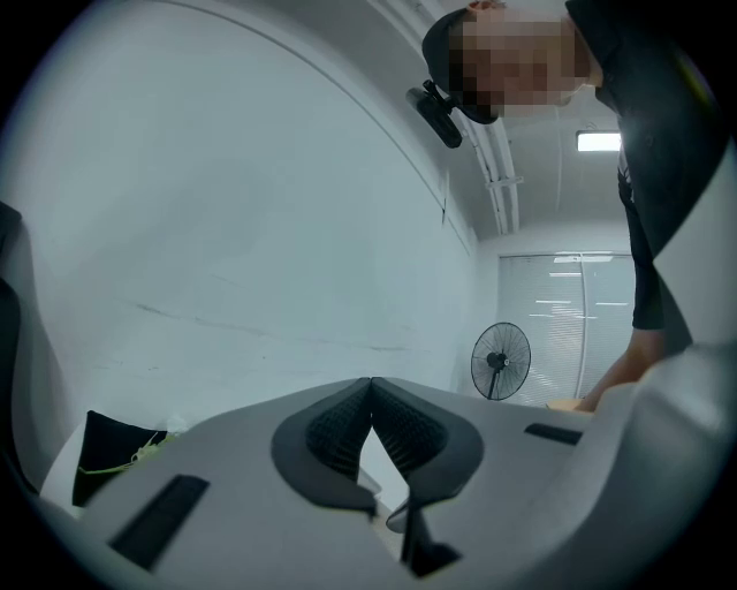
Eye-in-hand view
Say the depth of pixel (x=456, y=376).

About 163.0 cm.

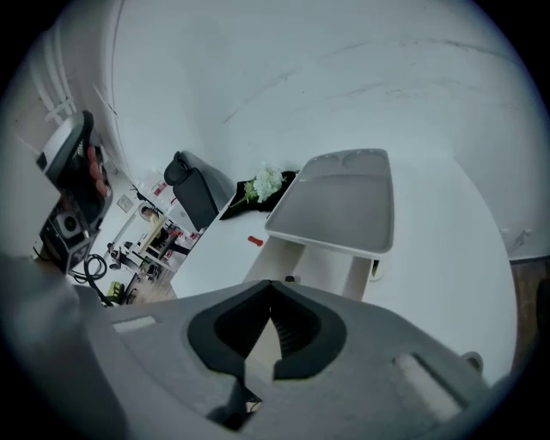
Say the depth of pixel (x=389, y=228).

About 12.3 cm.

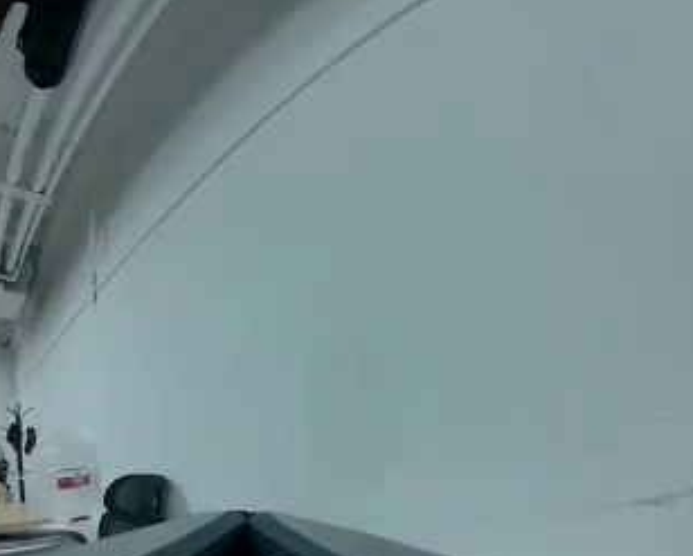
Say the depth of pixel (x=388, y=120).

About 77.9 cm.

